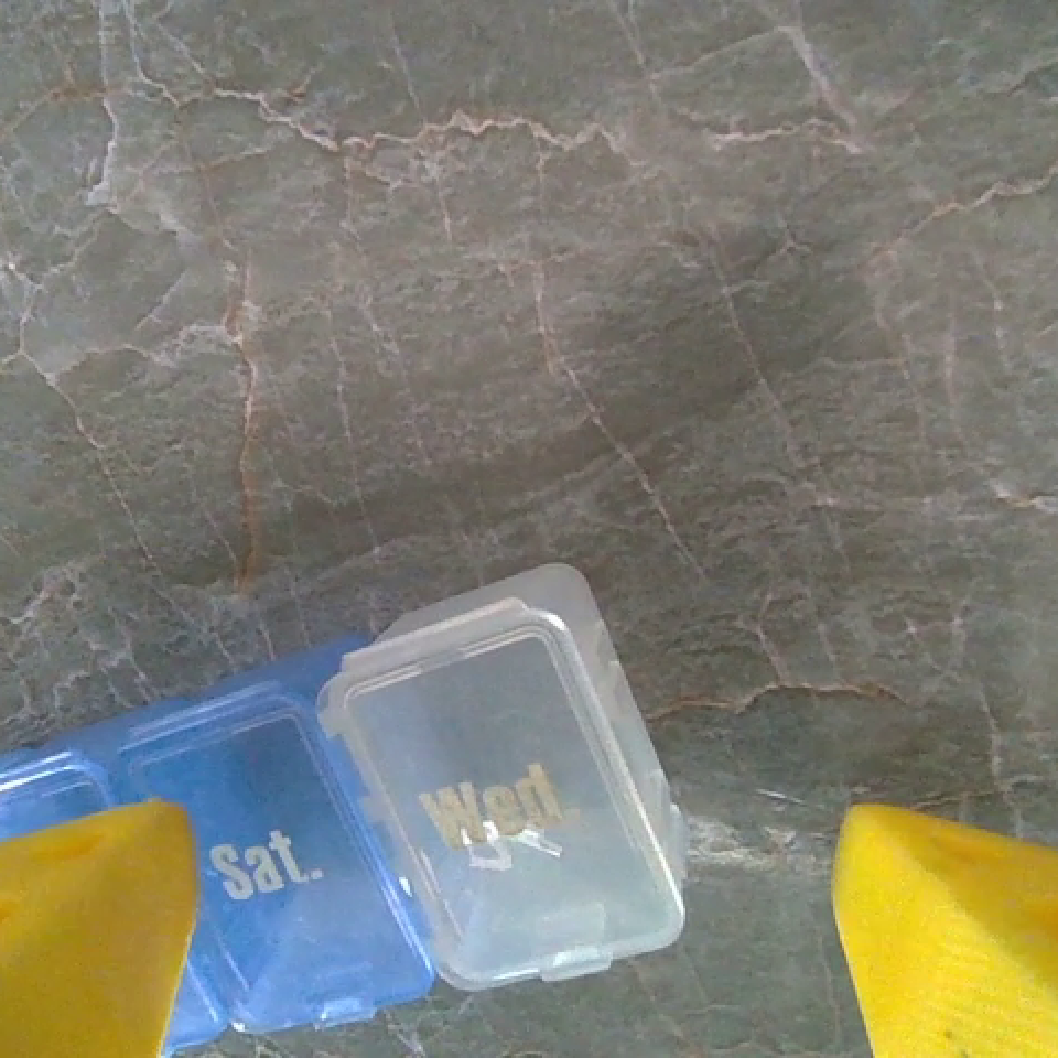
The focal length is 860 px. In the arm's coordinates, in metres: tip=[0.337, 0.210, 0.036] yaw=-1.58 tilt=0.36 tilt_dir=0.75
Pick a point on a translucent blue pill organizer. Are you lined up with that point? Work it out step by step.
Translucent blue pill organizer: pixel (424, 803)
Spot straight below the gripper: (517, 845)
Gap right in the picture ≈ -0.009 m
Gap up in the picture ≈ 0.006 m
Picture right, in the arm's axes = (cos(yaw), sin(yaw)) = (cos(-1.58), sin(-1.58)) = (-0.009, -1.000)
Picture up, in the arm's axes = (-sin(yaw), cos(yaw)) = (1.000, -0.009)
Move = gap right × picture right + gap up × picture up = -0.009 × (-0.009, -1.000) + 0.006 × (1.000, -0.009) = (0.006, 0.009) m
Goal = tip + move = (0.337, 0.210) + (0.006, 0.009) = (0.343, 0.219) m
Distance to move = √(0.006² + 0.009²) = 0.011 m
Lined up (within 0.02 m)? 0.011 < 0.02, so yes
